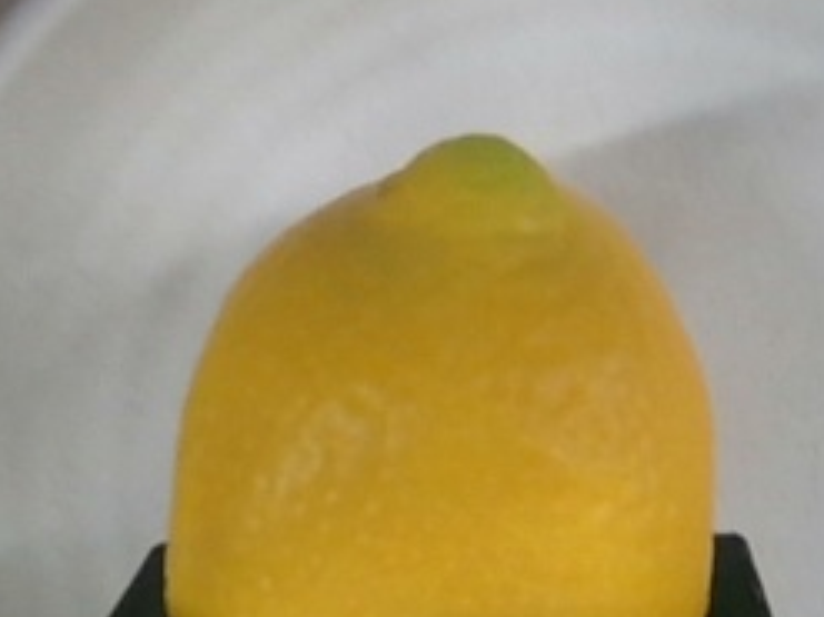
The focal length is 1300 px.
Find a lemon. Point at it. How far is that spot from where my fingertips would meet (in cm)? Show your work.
Where the fingertips would meet: at (447, 595), depth ≈ 16.4 cm
Lemon: at (448, 525), depth ≈ 12.6 cm
Ahead = object depth - fingertip depth = 12.6 - 16.4 = -3.8 cm
Right of the fingertips ≈ 0.3 cm
Down from the fingertips ≈ -2.1 cm
Distance = √(ahead² + right² + down²) = √((-3.8)² + 0.3² + (-2.1)²) = 4.4 cm
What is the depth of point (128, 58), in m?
0.17
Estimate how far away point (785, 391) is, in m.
0.19
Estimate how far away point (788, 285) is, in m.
0.18
